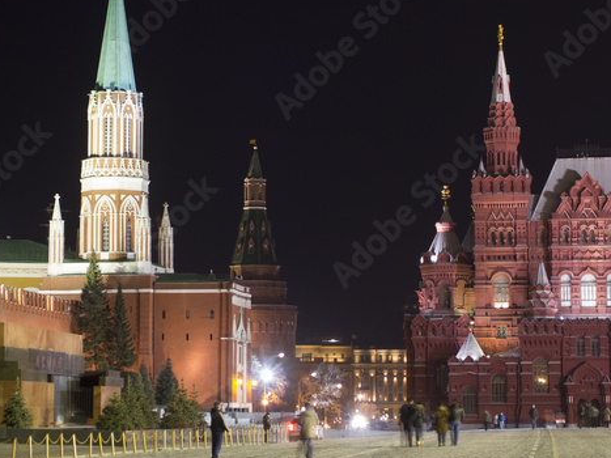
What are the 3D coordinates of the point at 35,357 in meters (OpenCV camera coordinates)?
(-8.80, 4.21, 45.15)

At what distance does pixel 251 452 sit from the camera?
40.0 m

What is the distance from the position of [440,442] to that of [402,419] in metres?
1.93

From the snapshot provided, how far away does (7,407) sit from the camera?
39427mm

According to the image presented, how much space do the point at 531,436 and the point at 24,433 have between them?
90.3 feet

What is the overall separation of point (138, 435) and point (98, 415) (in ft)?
11.9

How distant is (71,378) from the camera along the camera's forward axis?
160 ft

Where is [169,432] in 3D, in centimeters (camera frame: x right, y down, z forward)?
(-453, 677, 4612)

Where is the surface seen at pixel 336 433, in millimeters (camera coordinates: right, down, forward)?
(1721, 11260, 76489)

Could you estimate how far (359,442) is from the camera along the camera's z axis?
50.9 m

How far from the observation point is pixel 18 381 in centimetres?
4019

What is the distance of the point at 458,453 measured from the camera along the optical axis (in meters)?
36.6

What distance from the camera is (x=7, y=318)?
7291cm

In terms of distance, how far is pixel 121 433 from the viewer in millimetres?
42842

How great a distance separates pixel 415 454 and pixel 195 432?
1734 centimetres

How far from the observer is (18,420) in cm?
3903
